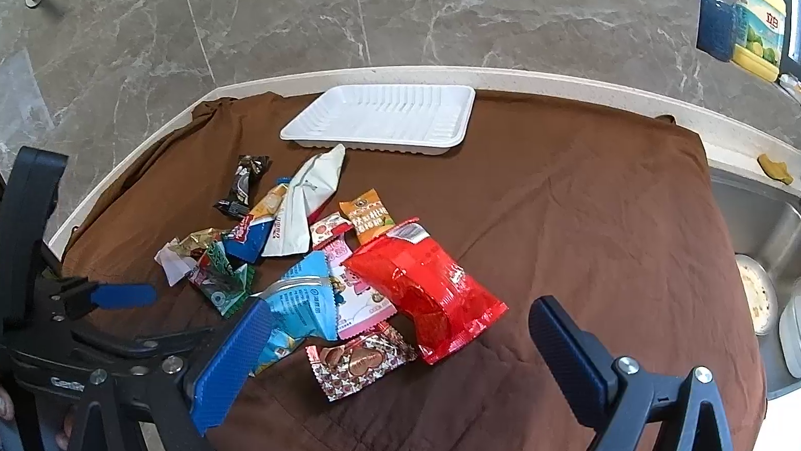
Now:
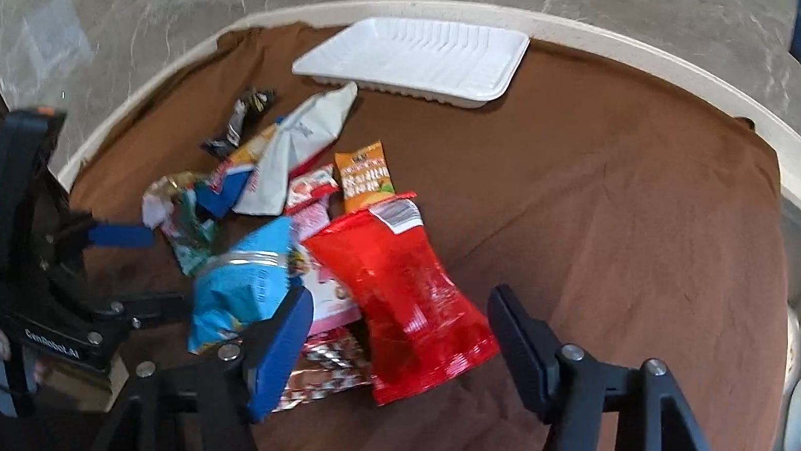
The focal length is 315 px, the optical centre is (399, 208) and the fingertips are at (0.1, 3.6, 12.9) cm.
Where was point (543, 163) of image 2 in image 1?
[501, 186]
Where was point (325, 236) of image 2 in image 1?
[359, 256]
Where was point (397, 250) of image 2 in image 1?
[419, 253]
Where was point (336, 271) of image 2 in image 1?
[374, 279]
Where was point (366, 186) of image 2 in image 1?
[373, 222]
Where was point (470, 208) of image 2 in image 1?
[453, 227]
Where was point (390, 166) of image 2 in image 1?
[386, 205]
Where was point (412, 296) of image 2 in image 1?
[440, 280]
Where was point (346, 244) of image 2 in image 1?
[379, 257]
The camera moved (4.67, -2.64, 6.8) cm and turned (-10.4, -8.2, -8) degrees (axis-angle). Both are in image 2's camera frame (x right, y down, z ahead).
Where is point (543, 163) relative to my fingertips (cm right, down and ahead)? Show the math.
Same point in image 1: (501, 186)
Lens distortion: too large to triangulate
Estimated depth ≈ 25.4 cm
Right of the camera ≈ 12.7 cm
Down from the camera ≈ -4.0 cm
From the fingertips = (right, down, depth) - fingertips = (12.7, -4.0, 25.4) - (0.1, 3.6, 12.9) = (12.6, -7.6, 12.5) cm
If I closed now, would that point be between the fingertips? no
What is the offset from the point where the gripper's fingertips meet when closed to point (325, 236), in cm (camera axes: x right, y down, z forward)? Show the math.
Same point in image 1: (359, 256)
Lens distortion: small
With the camera's turn undone = (359, 256) rotated by (10.4, 8.2, 8) degrees = (402, 196)
Disparity in x = 402 - 325 = 77 px
Pixels from centre = 402 - 399 = 3 px
Depth = (focal length × move right - pixels from centre × move ahead) / disparity = (315 × 4.67 - 3 × 6.8) / 77 = (1471.05 - 20.4) / 77 = 1450.65 / 77 = 18.8 cm
Right of the camera = (x - centre x) × depth / focal length = (325 - 399) × 18.8 / 315 = -4.4 cm
Down from the camera = (y - centre y) × depth / focal length = (236 - 208) × 18.8 / 315 = 1.7 cm
From the fingertips = (right, down, depth) - fingertips = (-4.4, 1.7, 18.8) - (0.1, 3.6, 12.9) = (-4.5, -1.9, 5.9) cm
If I closed now, would that point be between the fingertips? no
